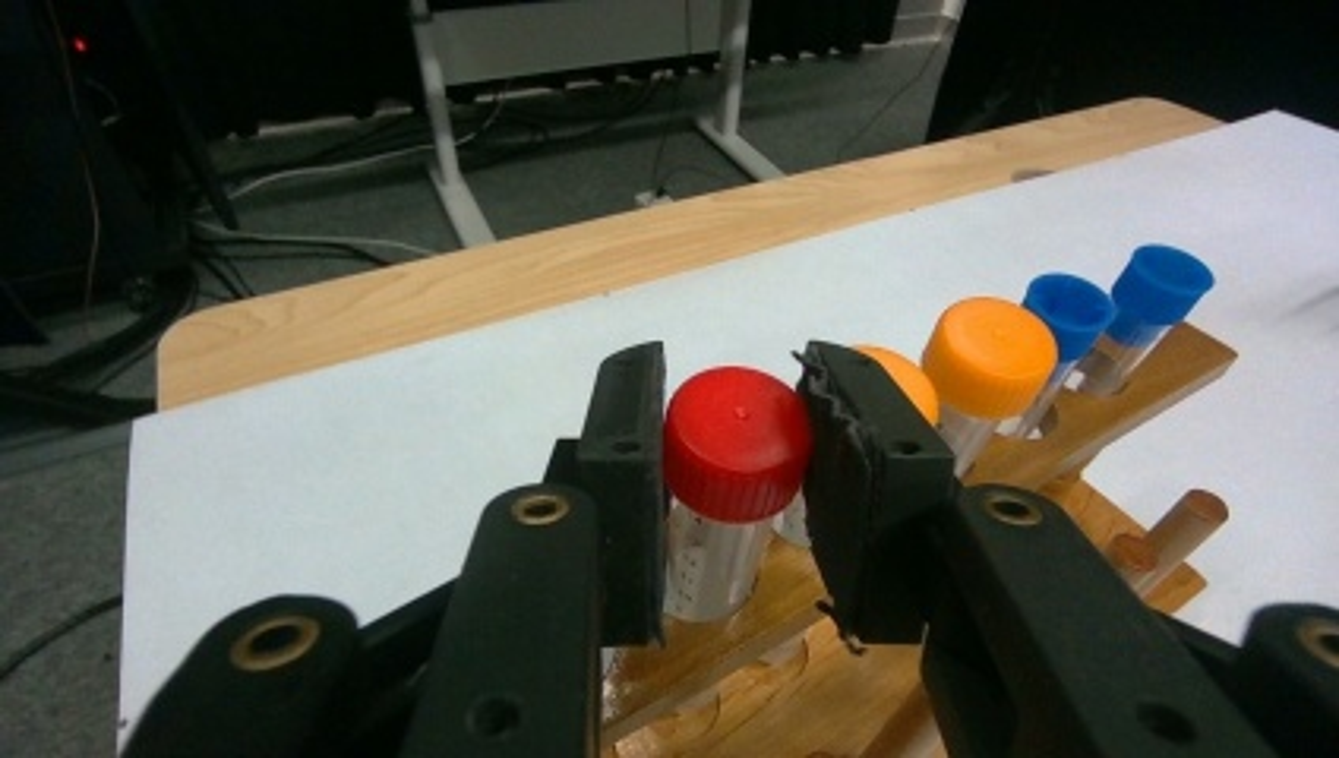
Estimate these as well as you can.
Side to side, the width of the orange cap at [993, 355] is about 19 mm.
